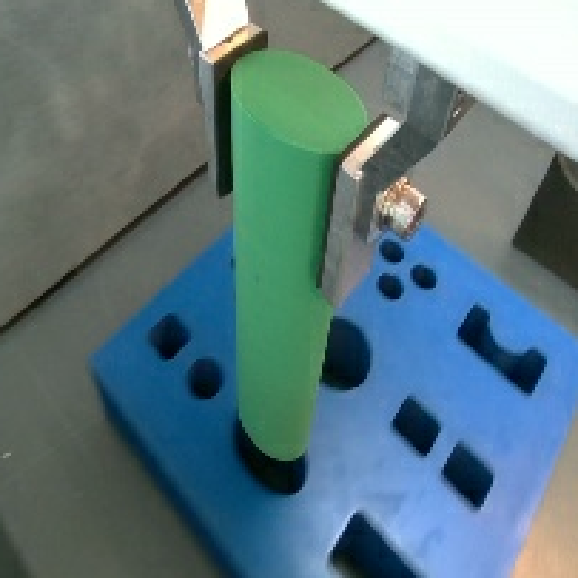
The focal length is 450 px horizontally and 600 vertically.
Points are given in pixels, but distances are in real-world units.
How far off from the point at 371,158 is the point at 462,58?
3.7 centimetres

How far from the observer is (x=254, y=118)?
11.8cm

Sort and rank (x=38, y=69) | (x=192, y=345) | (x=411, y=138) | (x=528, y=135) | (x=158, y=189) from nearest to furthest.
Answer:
1. (x=411, y=138)
2. (x=192, y=345)
3. (x=38, y=69)
4. (x=158, y=189)
5. (x=528, y=135)

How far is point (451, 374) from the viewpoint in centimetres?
27.6

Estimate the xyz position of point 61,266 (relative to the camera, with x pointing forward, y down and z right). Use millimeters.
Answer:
(340, -14, -180)

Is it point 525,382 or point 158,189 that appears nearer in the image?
point 525,382

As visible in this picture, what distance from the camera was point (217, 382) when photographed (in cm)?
27.5

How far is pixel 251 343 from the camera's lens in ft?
0.563

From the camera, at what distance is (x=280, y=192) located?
12.5cm

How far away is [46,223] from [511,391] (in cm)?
33.7

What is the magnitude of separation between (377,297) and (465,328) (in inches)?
2.72

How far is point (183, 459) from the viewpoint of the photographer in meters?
0.231

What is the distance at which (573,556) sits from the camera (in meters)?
0.277

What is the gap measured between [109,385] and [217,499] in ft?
0.268

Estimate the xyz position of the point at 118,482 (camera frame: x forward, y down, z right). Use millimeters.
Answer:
(270, 92, -108)

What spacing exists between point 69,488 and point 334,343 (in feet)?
0.606

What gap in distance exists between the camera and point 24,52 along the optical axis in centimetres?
32.4

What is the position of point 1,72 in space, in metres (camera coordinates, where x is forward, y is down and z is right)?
(0.314, -0.119, -0.211)

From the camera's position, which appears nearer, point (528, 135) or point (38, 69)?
point (38, 69)

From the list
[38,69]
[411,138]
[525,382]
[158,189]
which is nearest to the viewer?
[411,138]

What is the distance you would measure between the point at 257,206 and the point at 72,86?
28.8 centimetres

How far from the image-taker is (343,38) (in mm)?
540

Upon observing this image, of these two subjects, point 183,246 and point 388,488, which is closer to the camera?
point 388,488
